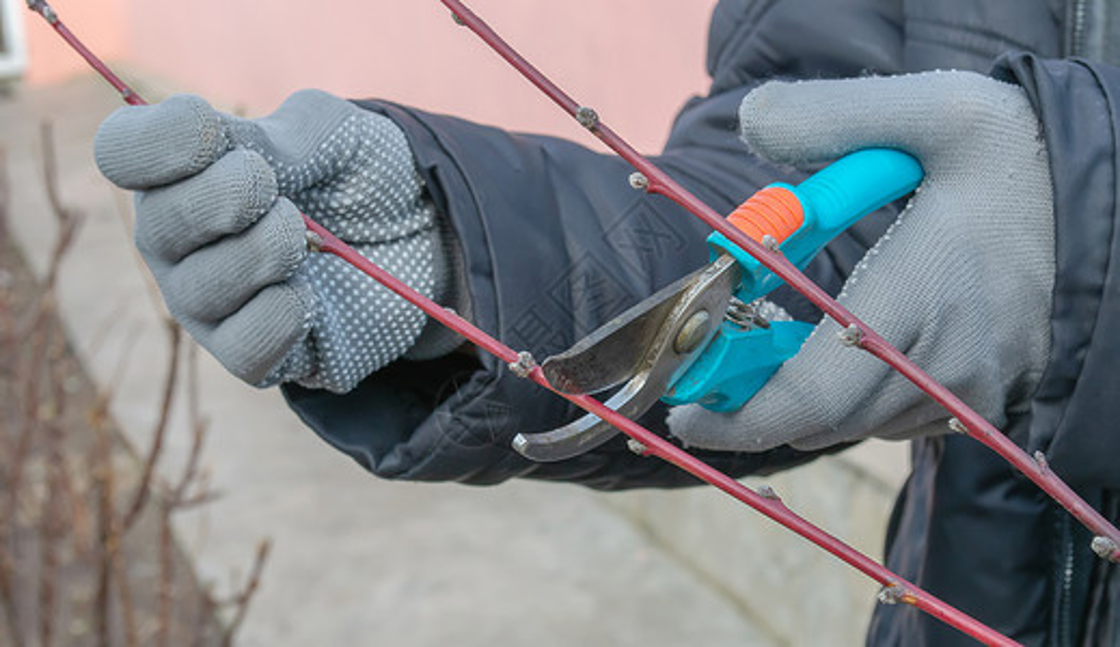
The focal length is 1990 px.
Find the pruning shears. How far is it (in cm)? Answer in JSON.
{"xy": [717, 309], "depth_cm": 59.1}
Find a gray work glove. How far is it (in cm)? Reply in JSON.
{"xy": [916, 266], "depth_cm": 62.5}
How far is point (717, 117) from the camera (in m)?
0.763
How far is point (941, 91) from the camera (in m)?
0.620
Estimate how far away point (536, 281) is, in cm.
65.8
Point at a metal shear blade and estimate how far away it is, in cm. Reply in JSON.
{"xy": [635, 356], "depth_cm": 57.8}
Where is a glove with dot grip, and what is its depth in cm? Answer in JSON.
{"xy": [264, 242], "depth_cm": 58.7}
